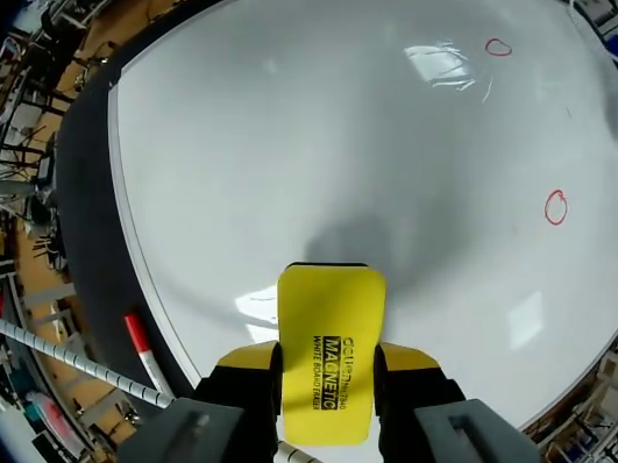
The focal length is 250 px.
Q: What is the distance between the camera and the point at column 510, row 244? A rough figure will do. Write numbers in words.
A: one hundred thirty-eight millimetres
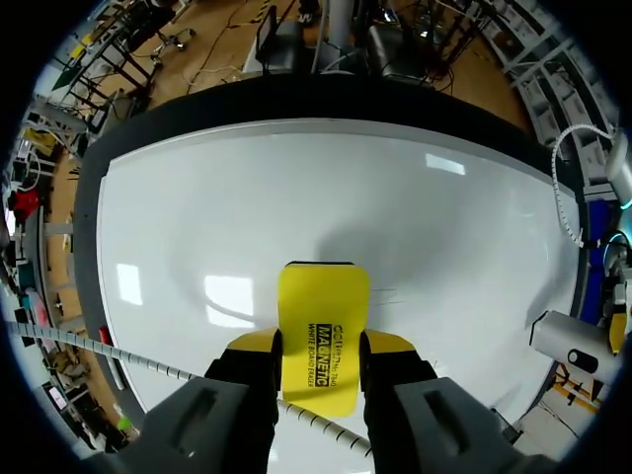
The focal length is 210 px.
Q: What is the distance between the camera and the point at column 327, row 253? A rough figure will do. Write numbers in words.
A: one hundred sixty-nine millimetres
